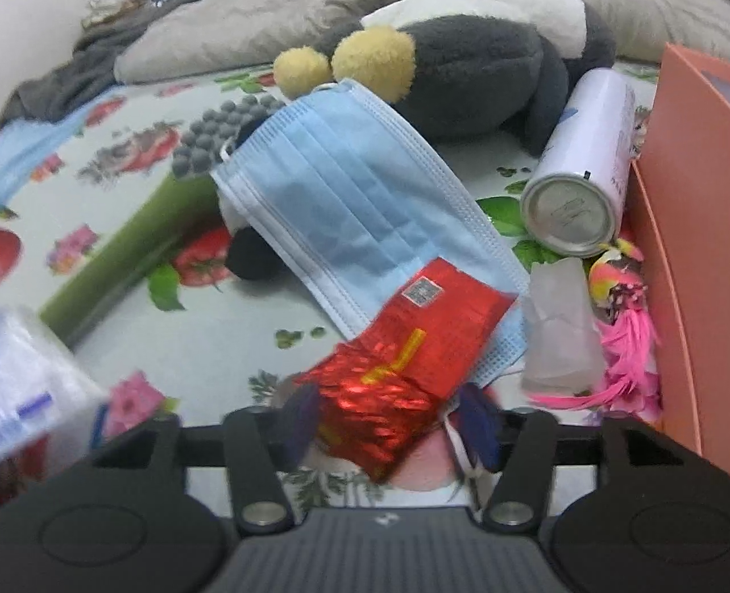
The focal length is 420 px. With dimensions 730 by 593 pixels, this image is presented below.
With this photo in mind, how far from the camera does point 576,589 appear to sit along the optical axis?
3.8cm

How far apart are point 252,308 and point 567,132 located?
8.51 inches

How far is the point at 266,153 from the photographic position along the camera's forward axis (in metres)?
0.205

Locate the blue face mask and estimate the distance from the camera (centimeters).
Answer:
(349, 190), 20.3 centimeters

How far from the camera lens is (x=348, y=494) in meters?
0.161

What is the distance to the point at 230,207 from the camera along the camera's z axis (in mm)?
226

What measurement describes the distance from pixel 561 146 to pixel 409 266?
0.117m

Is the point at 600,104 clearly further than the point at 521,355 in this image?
Yes

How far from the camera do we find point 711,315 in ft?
0.418

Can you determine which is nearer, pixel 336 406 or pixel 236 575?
pixel 236 575

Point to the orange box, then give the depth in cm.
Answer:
(724,258), 12.1 cm

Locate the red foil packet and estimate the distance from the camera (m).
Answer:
(411, 360), 0.173 m

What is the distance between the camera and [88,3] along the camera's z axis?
1138 millimetres

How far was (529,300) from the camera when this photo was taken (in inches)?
7.50

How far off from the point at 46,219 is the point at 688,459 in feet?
1.526

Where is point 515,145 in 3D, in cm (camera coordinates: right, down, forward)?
(11.7, -11.9, 30.1)

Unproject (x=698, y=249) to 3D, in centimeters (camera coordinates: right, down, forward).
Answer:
(14.8, -2.1, 14.4)

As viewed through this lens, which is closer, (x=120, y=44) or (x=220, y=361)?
(x=220, y=361)

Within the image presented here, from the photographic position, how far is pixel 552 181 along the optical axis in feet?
0.668

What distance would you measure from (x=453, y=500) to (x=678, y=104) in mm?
227
